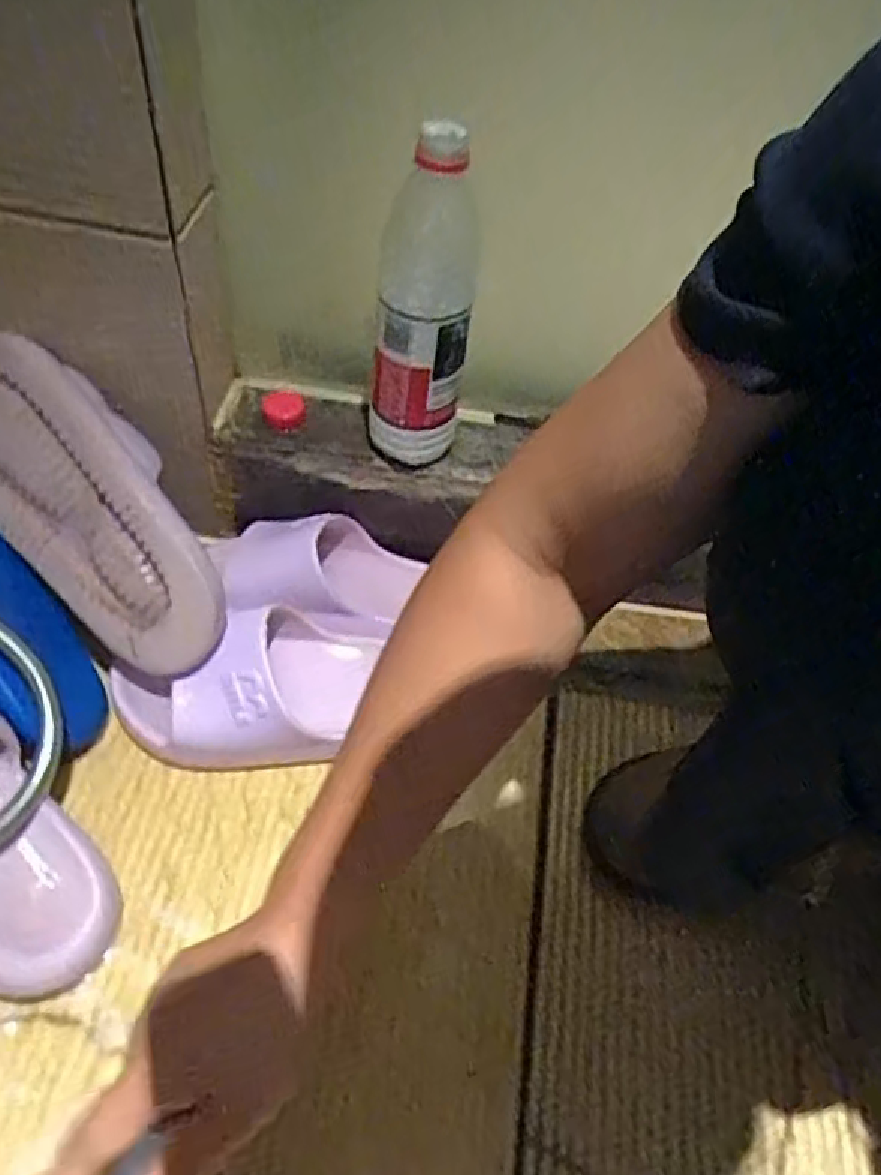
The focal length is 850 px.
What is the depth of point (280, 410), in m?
0.622
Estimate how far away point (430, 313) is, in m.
0.521
